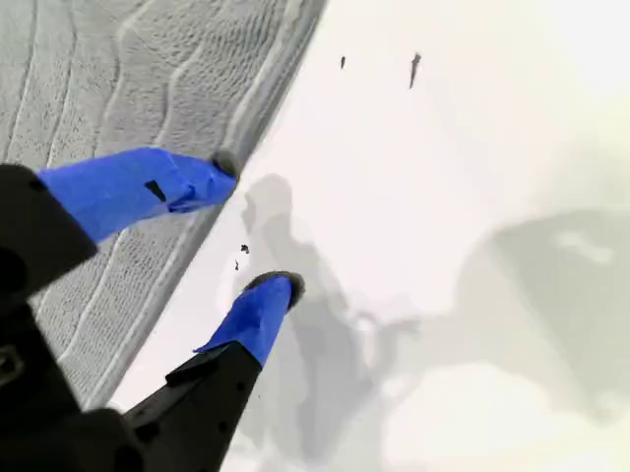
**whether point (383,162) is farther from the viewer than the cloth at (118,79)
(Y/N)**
N.

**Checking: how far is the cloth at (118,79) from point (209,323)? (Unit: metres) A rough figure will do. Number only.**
0.11

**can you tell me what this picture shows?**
a black robot gripper with blue-wrapped fingers is over a white surface with a few dark marks and shadows, next to a grey ribbed cloth.

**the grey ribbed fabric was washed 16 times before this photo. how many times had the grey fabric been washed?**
16 times

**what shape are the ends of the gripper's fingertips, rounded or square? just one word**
rounded

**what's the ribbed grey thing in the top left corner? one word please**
cloth

